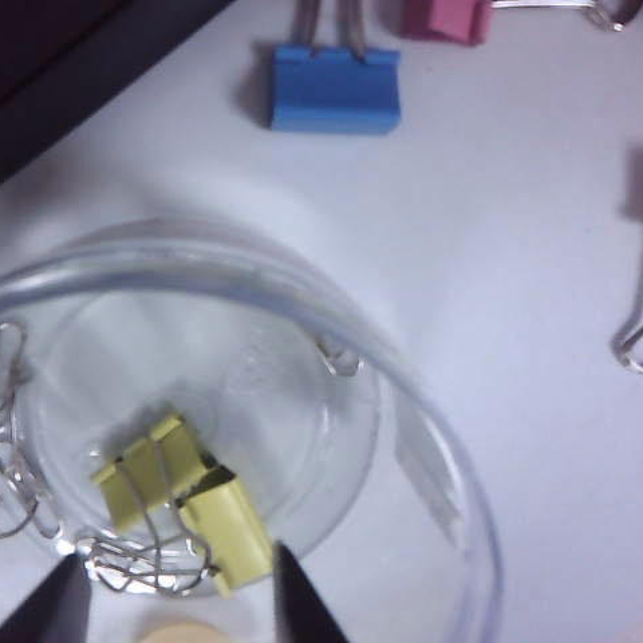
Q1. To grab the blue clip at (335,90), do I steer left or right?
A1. Right.

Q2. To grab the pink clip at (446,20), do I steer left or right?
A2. Right.

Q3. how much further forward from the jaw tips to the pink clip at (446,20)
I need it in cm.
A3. 6 cm.

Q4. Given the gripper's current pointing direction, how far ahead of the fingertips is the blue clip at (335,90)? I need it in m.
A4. 0.06 m.

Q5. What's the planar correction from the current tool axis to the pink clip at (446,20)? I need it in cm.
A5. Right by 5 cm, up by 7 cm.

